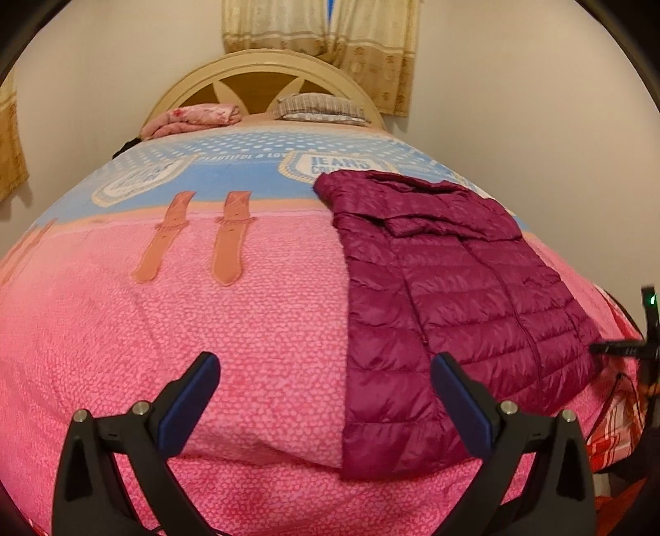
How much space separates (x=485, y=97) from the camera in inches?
48.13

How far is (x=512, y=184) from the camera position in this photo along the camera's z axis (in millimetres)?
1258

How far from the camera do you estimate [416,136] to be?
1.843 m

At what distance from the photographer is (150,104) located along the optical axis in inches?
49.22

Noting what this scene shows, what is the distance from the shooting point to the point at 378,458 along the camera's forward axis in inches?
6.55

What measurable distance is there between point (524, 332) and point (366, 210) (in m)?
0.291

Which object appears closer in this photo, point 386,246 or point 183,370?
point 183,370

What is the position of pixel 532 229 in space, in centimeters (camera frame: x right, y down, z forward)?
(132.2, -32.7, 115.9)

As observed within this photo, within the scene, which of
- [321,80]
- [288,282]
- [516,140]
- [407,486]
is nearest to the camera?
[407,486]

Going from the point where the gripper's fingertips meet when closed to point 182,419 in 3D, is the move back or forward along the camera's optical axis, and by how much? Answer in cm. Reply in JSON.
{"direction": "back", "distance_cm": 6.3}

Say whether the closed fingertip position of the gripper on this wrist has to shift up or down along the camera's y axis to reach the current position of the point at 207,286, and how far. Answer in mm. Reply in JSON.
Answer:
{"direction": "up", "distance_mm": 29}

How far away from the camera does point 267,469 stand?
7.35 inches

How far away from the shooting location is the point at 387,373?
209 mm

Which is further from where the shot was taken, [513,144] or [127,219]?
[513,144]

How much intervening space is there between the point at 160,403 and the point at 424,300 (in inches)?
10.59

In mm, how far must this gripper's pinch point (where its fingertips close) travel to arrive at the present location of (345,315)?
131

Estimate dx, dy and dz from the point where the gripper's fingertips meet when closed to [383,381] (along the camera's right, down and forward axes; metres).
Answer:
(0.053, 0.052, 0.073)

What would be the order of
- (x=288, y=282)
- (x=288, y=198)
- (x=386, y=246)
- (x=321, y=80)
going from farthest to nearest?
(x=321, y=80) > (x=288, y=198) > (x=386, y=246) > (x=288, y=282)

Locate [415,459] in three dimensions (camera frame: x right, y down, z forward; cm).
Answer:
(8.0, 15.2, 16.6)

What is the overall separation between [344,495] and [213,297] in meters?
0.249

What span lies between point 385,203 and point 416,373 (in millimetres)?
291

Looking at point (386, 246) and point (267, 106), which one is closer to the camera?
point (386, 246)

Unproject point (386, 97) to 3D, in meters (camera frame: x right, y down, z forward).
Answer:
(0.497, -1.413, 1.529)

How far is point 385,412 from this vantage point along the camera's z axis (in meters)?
0.185

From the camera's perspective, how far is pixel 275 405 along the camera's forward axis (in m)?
0.189

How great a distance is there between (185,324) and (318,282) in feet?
0.506

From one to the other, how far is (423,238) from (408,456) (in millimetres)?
299
